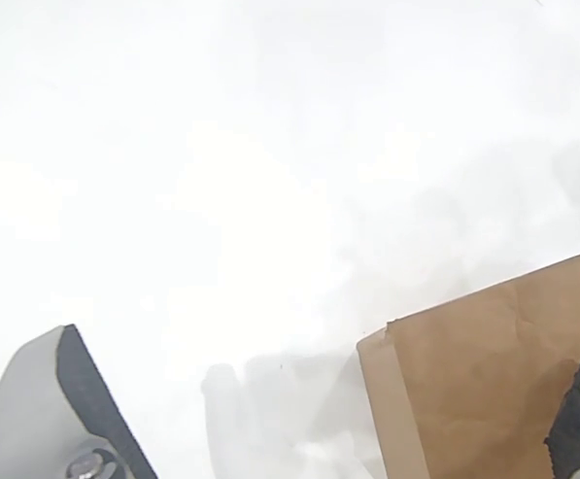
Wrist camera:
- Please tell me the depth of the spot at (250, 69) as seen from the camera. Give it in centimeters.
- around 26.8 centimeters
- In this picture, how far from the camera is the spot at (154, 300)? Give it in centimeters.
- around 22.9 centimeters
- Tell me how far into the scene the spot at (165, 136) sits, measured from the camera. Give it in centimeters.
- around 25.5 centimeters
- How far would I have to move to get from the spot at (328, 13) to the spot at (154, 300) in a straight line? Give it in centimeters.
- around 18.1 centimeters
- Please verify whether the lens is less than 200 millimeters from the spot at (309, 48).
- no
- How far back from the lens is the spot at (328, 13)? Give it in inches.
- around 11.0 inches
